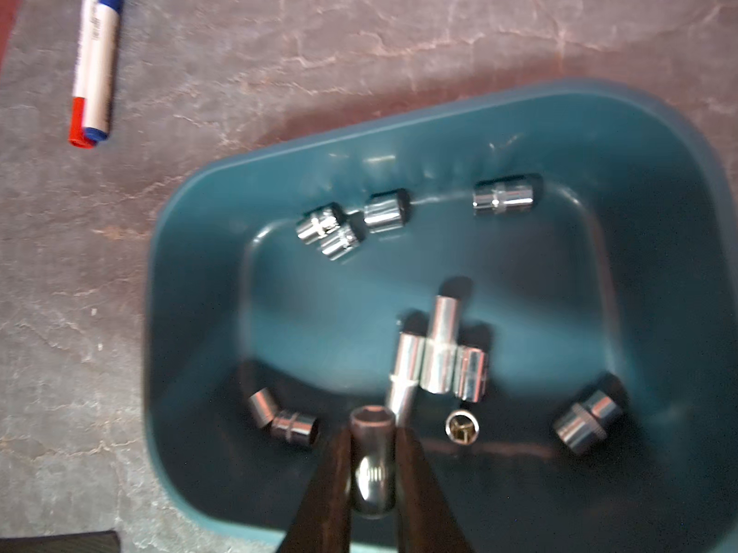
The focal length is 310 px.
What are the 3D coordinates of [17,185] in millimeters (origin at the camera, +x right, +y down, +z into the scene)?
(-358, -87, 315)

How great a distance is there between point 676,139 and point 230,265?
0.742 feet

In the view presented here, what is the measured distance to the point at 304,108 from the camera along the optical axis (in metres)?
0.222

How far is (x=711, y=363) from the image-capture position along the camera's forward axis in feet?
0.351

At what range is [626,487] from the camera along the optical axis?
0.127 m

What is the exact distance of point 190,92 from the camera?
10.03 inches

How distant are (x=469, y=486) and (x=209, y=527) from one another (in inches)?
4.72

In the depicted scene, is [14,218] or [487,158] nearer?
[487,158]

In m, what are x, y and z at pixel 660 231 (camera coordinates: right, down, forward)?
(0.118, -0.017, 0.124)

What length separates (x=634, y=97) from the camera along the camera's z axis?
106 mm

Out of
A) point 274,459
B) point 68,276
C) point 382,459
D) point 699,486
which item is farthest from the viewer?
point 68,276

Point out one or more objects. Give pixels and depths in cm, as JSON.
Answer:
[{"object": "grey veined table", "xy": [29, 335], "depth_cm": 29.1}, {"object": "small chrome steel socket", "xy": [372, 479], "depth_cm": 8.4}]

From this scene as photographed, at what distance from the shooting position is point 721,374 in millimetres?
103

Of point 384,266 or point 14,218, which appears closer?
point 384,266

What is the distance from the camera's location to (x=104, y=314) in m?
0.265

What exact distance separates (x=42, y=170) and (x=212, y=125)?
207mm

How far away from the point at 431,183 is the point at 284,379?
148mm

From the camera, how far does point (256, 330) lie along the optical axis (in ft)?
0.707
